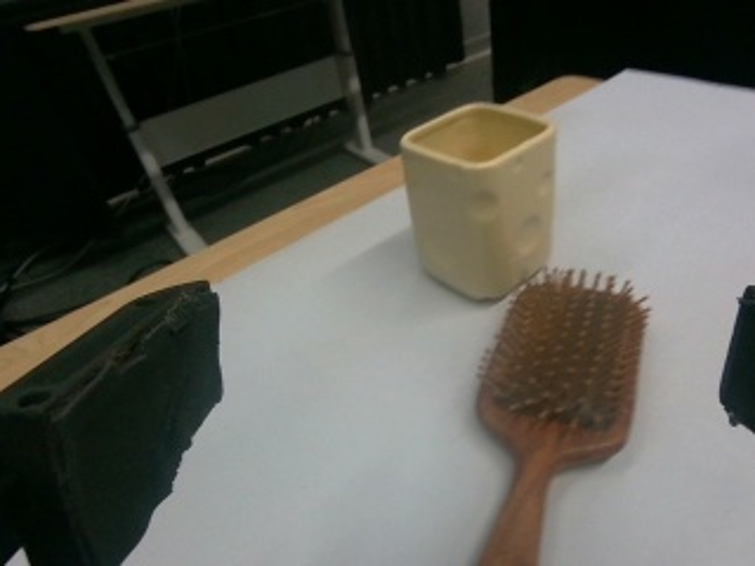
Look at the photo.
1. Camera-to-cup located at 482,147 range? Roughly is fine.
Close to 381 mm.
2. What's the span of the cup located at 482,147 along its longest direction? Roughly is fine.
140 mm or so.
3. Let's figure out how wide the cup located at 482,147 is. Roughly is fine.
Close to 99 mm.
